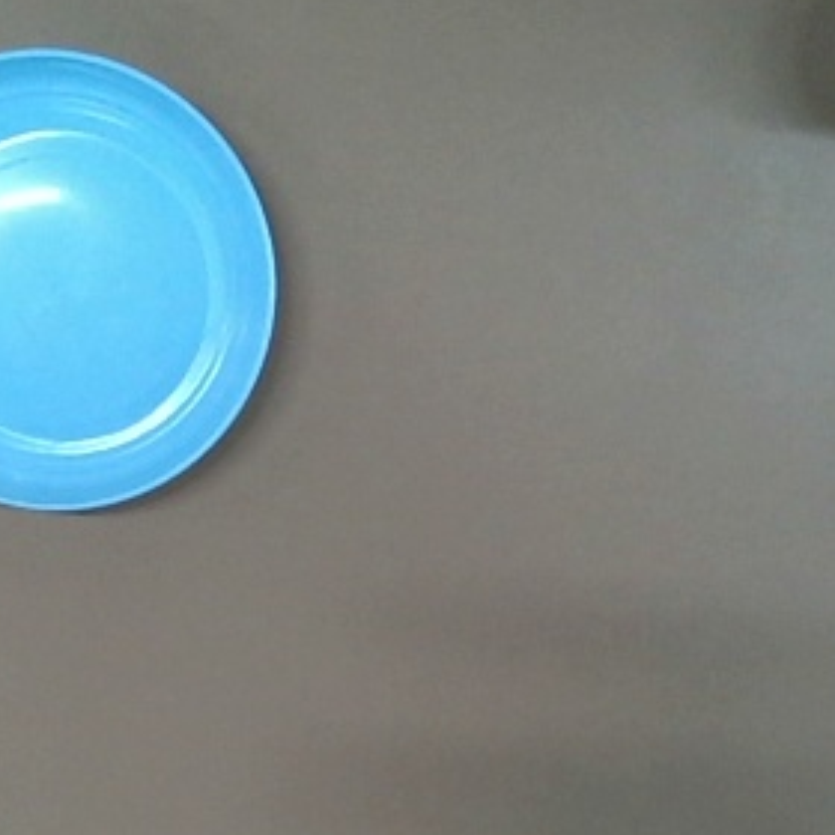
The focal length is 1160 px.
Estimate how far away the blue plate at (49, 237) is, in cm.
50.6
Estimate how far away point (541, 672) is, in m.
0.575
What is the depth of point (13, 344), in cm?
52.9
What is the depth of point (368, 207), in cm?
52.6
